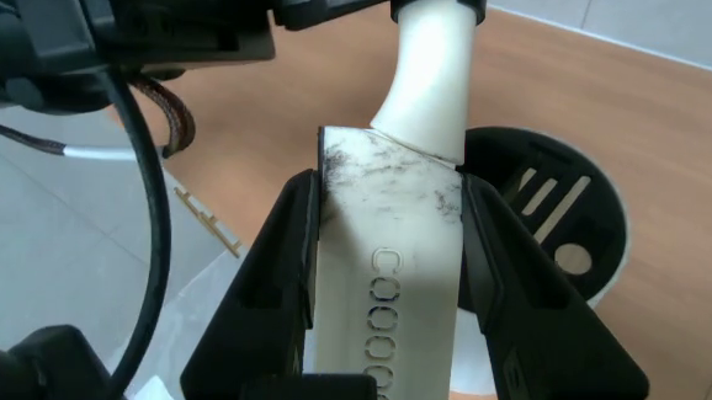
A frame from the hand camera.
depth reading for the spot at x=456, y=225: 5.7 in.
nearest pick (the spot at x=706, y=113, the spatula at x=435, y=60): The spatula at x=435, y=60.
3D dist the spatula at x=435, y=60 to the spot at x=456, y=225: 2.3 in.
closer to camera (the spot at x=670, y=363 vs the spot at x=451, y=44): The spot at x=451, y=44.
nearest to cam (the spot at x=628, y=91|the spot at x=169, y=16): The spot at x=169, y=16.
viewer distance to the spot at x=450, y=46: 5.6 in.
